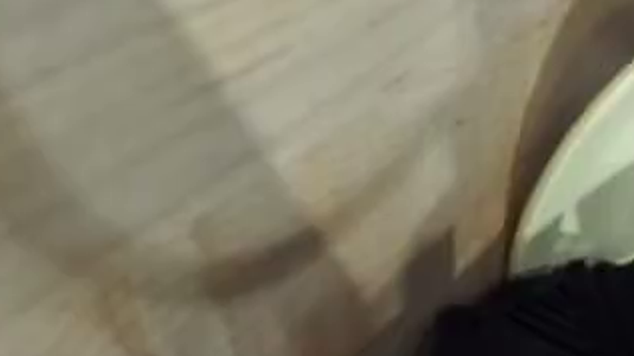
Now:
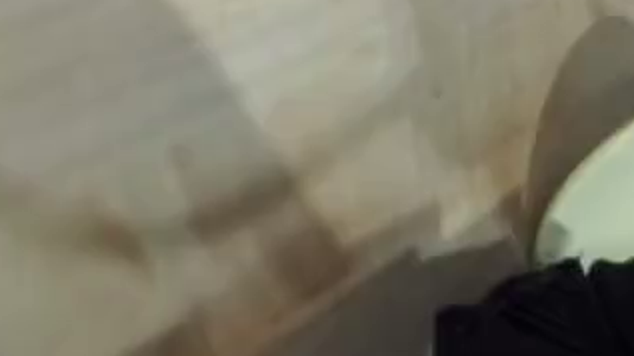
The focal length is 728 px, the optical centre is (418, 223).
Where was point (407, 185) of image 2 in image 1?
[426, 227]
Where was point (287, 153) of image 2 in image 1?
[314, 210]
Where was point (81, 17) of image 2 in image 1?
[93, 70]
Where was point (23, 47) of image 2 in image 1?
[19, 116]
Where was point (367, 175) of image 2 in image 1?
[390, 223]
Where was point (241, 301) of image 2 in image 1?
out of view
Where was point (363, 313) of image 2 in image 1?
out of view
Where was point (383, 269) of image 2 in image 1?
[399, 322]
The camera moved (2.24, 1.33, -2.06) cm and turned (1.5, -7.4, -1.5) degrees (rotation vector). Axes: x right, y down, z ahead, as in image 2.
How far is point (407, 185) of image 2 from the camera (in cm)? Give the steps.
Same point in image 1: (426, 227)
Lens distortion: small
With the camera's turn undone = (426, 227) rotated by (-1.5, 7.4, 1.5) degrees = (520, 248)
Shift in x = 520 - 407 = 113 px
Pixels from centre = 520 - 418 = 102 px
Depth = (focal length × move right - pixels from centre × move ahead) / shift = (728 × 2.24 - 102 × (-2.06)) / 113 = (1630.72 - (-210.12)) / 113 = 1840.84 / 113 = 16.3 cm
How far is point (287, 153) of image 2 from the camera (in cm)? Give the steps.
Same point in image 1: (314, 210)
Lens distortion: small
With the camera's turn undone = (314, 210) rotated by (-1.5, 7.4, 1.5) degrees = (409, 228)
Shift in x = 409 - 287 = 122 px
Pixels from centre = 409 - 418 = -9 px
Depth = (focal length × move right - pixels from centre × move ahead) / shift = (728 × 2.24 - (-9) × (-2.06)) / 122 = (1630.72 - 18.54) / 122 = 1612.18 / 122 = 13.2 cm
